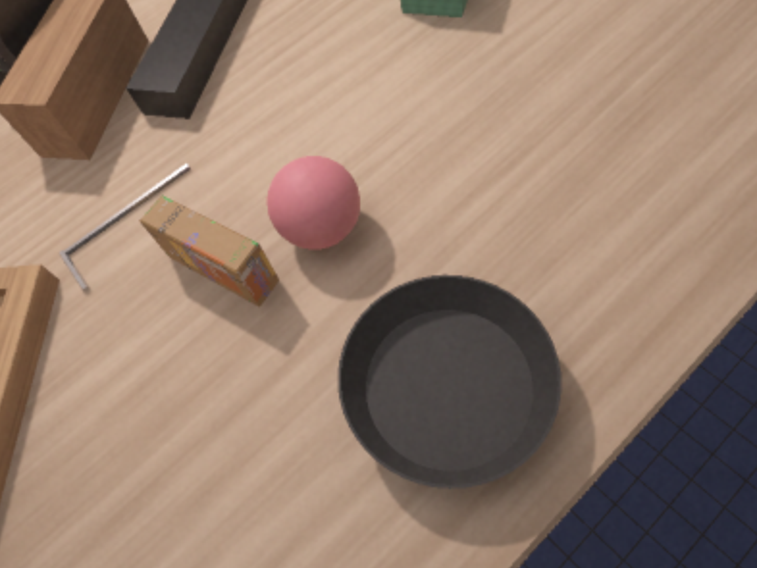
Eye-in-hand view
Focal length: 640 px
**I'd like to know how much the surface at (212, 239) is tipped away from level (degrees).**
0

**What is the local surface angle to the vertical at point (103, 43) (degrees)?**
0

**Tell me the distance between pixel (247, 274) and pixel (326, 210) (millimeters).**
43

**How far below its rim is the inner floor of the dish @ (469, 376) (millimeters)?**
15

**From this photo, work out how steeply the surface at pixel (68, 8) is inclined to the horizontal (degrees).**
0

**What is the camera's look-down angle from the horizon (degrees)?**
62

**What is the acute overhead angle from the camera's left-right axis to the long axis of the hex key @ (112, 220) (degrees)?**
40

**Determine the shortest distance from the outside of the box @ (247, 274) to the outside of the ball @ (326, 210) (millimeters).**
13

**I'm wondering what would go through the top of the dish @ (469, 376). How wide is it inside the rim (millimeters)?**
82

